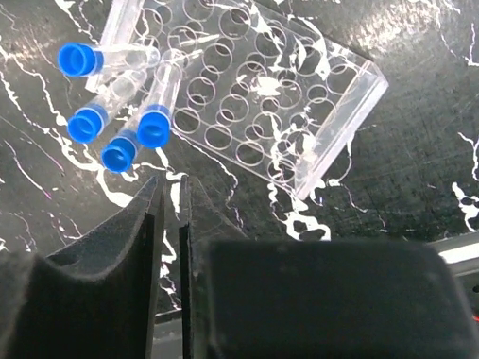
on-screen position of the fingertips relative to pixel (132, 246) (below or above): above
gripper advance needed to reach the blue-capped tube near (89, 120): 3.0 cm
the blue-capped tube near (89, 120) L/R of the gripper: left
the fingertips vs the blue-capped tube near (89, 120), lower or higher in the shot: lower
